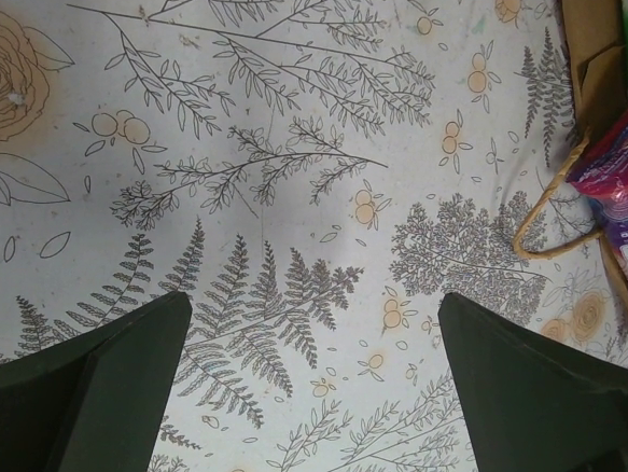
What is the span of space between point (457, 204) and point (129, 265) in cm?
16.5

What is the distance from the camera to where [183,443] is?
0.18 m

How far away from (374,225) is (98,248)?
0.396ft

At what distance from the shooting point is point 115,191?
155 millimetres

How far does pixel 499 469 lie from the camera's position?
3.97 inches

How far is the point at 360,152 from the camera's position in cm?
19.6

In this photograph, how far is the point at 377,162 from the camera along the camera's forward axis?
201mm

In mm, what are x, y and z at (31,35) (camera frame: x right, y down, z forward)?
(-91, -65, 138)

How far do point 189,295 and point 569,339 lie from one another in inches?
10.63

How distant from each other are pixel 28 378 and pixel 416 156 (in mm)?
182

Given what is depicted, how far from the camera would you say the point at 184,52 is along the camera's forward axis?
158 mm

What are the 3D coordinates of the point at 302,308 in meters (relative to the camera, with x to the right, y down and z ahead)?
(-0.006, 0.034, 0.196)

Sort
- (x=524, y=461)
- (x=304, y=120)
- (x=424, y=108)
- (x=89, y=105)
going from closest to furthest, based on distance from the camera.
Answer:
1. (x=524, y=461)
2. (x=89, y=105)
3. (x=304, y=120)
4. (x=424, y=108)

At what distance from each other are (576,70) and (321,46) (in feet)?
0.56

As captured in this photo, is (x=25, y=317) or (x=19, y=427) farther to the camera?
(x=25, y=317)

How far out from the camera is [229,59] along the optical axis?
0.17m

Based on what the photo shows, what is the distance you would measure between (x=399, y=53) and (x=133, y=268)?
0.15 m

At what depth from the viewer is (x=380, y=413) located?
0.747ft

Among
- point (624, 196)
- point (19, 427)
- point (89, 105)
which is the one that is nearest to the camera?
point (19, 427)

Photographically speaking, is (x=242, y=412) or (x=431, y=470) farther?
(x=431, y=470)

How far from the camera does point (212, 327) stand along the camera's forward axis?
179 mm

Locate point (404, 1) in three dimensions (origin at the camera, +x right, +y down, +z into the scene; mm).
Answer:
(42, -108, 194)
